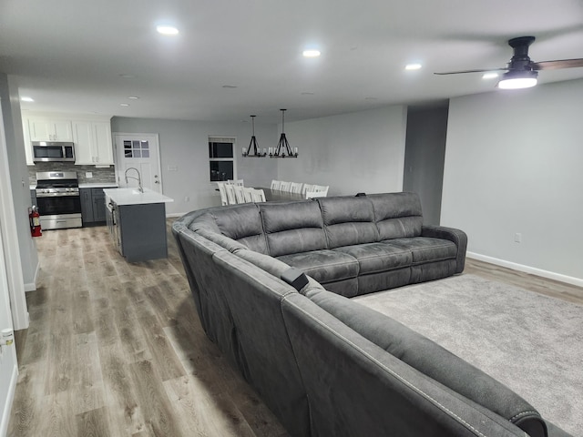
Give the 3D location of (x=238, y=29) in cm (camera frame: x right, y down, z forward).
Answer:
(-38, -133, 252)

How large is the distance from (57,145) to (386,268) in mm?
6896

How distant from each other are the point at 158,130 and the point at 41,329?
6.40 metres

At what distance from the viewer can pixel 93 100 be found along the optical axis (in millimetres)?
5566

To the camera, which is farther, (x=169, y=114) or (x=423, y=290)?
(x=169, y=114)

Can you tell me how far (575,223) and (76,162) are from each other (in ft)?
28.1

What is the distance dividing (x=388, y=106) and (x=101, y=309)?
549cm

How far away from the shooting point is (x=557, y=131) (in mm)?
4285

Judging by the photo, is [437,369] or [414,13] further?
[414,13]

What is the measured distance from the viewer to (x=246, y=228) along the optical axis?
3.62m

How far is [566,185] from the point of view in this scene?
4.25 m

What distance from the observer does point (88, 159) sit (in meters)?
7.55

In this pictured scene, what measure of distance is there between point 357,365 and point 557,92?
4.79 meters

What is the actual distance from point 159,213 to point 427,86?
3.96 meters

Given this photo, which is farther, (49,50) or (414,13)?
(49,50)

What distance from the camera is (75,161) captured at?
7.45 m

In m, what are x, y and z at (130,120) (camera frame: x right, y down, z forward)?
(-3.70, -2.25, 8.23)

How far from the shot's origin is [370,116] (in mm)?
6965

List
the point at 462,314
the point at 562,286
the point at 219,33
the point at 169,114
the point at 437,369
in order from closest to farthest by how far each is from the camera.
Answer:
the point at 437,369 → the point at 219,33 → the point at 462,314 → the point at 562,286 → the point at 169,114

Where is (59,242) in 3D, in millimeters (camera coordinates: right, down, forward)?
(-4008, 417, 6184)

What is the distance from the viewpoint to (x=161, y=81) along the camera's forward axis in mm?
4227

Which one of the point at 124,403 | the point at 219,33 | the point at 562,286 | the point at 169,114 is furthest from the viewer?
the point at 169,114

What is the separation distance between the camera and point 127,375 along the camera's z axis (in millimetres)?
2432
